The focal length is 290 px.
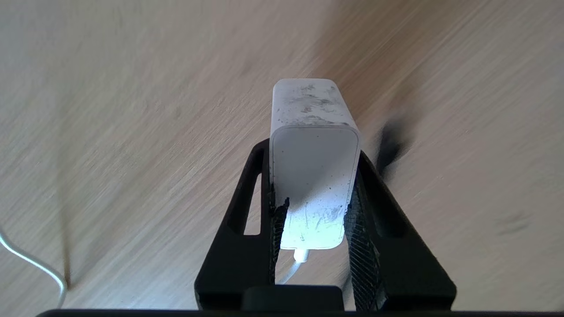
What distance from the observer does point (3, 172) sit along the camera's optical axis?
0.533 feet

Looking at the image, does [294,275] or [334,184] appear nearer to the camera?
[334,184]

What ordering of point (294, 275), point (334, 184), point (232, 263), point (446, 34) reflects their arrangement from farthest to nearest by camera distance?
1. point (294, 275)
2. point (446, 34)
3. point (334, 184)
4. point (232, 263)

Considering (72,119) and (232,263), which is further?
(72,119)

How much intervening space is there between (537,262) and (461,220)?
58 millimetres

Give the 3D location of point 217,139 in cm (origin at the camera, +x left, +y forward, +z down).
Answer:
(3.6, 15.8, -1.2)

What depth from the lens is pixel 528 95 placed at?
0.151 m

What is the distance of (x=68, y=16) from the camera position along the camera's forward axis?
145 millimetres

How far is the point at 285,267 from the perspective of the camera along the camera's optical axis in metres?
0.174

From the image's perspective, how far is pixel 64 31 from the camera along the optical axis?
5.80 inches

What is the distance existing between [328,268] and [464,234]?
0.276ft

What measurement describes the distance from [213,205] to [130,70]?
0.086 meters

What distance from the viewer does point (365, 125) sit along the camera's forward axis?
156 millimetres

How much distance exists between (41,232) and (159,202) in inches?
2.98

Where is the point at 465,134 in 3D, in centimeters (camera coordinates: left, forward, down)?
(-10.1, 15.6, -1.5)

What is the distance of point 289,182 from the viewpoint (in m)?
0.100

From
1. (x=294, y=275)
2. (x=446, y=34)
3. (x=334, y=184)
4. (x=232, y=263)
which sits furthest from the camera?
(x=294, y=275)

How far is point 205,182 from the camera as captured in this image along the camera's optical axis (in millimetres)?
163

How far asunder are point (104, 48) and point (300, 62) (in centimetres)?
10.4

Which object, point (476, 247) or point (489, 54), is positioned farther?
point (476, 247)

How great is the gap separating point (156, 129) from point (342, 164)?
111 mm

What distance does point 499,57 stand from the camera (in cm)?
14.2

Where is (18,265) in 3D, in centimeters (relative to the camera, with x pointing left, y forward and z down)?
(16.1, 17.1, 6.4)
